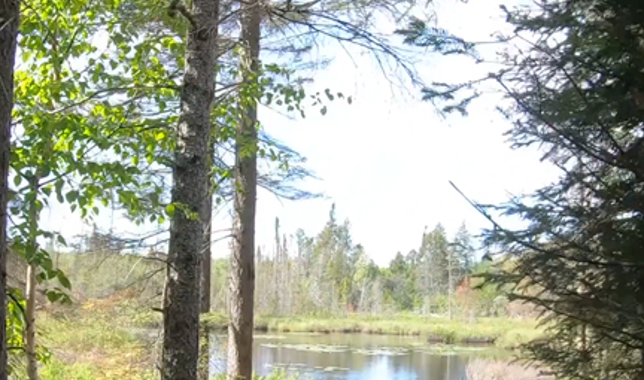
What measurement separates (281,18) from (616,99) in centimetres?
385

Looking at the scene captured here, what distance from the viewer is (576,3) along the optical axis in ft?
16.0

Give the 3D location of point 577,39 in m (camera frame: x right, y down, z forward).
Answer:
(1.52, -0.90, 4.96)

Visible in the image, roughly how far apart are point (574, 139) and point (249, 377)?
6.28m

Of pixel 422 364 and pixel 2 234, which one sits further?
pixel 422 364

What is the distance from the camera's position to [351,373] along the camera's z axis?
24.0m

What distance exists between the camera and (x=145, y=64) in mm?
7150

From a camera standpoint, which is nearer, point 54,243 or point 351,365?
point 54,243

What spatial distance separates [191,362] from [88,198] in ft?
5.58

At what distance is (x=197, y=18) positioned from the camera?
6.50 metres

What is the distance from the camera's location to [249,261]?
1024cm

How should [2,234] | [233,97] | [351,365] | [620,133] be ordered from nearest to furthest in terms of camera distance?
1. [2,234]
2. [620,133]
3. [233,97]
4. [351,365]

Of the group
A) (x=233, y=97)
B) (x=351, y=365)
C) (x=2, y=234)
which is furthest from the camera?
(x=351, y=365)

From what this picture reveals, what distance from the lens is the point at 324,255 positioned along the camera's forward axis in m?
57.8

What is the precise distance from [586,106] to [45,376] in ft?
31.0

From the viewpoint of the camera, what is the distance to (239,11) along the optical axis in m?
7.46

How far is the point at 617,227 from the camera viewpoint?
4906mm

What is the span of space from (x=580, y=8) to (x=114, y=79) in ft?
12.9

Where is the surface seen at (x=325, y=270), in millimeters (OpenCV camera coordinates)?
(143, 5825, 56042)

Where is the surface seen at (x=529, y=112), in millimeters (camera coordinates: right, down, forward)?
(1209, -451, 4808)

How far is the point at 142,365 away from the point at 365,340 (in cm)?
2783

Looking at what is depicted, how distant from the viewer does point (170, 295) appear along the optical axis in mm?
6115
